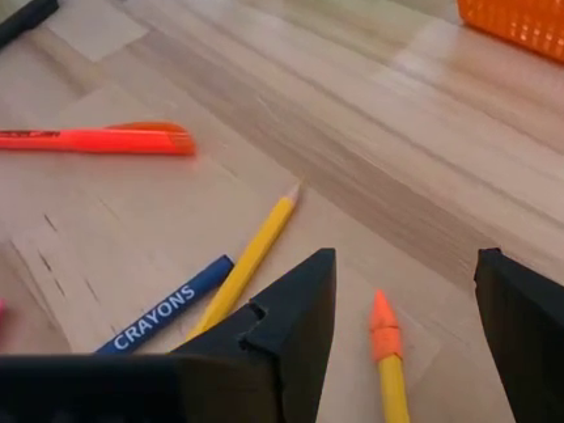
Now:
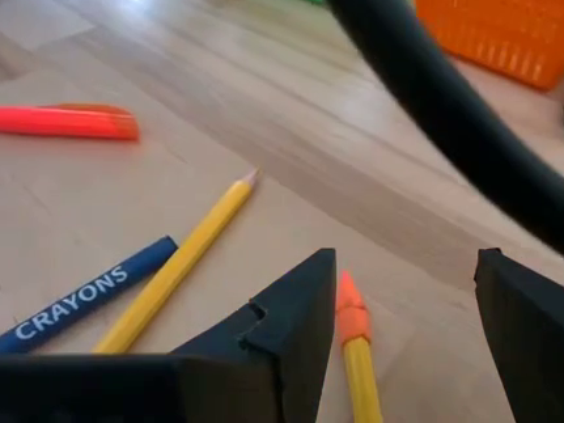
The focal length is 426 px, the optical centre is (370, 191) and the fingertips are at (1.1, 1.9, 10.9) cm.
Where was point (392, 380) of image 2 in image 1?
[421, 393]
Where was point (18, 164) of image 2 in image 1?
[98, 183]
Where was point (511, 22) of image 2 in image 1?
[547, 3]
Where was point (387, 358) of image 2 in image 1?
[418, 372]
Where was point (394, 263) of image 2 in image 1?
[426, 278]
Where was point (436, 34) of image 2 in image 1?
[472, 13]
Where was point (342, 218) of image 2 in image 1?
[377, 230]
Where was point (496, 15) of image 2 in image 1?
out of view
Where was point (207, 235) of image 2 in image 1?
[258, 252]
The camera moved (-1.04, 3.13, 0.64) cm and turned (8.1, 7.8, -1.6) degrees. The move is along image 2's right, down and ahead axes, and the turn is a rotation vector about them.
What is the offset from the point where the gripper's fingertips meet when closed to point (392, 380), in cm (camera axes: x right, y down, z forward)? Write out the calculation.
Match in image 1: (421, 393)
Lens distortion: small
With the camera's turn undone = (421, 393) rotated by (-8.1, -7.8, 1.6) degrees = (358, 472)
Disparity in y = 472 − 380 = 92 px
Pixels from centre = 472 − 191 = 281 px
Depth = (focal length × move down − pixels from centre × move ahead) ÷ disparity = (426 × 3.13 − 281 × 0.64) ÷ 92 = (1333.38 − 179.84) ÷ 92 = 1153.54 ÷ 92 = 12.5 cm
Right of the camera = (x − centre x) × depth ÷ focal length = (392 − 370) × 12.5 ÷ 426 = 0.6 cm
Down from the camera = (y − centre y) × depth ÷ focal length = (380 − 191) × 12.5 ÷ 426 = 5.5 cm
Offset = (right, down, depth) − fingertips = (0.6, 5.5, 12.5) − (1.1, 1.9, 10.9) = (-0.5, 3.6, 1.6) cm
Between the fingers? no
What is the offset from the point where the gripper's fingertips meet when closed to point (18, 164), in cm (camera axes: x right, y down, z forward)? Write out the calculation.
Match in image 1: (98, 183)
Lens distortion: small
With the camera's turn undone = (98, 183) rotated by (-8.1, -7.8, 1.6) degrees = (5, 237)
Disparity in y = 237 − 164 = 73 px
Pixels from centre = 237 − 191 = 46 px
Depth = (focal length × move down − pixels from centre × move ahead) ÷ disparity = (426 × 3.13 − 46 × 0.64) ÷ 73 = (1333.38 − 29.44) ÷ 73 = 1303.94 ÷ 73 = 17.9 cm
Right of the camera ≈ -15.0 cm
Down from the camera ≈ -1.2 cm
Offset = (right, down, depth) − fingertips = (-15.0, -1.2, 17.9) − (1.1, 1.9, 10.9) = (-16.1, -3.1, 7.0) cm
Between the fingers? no
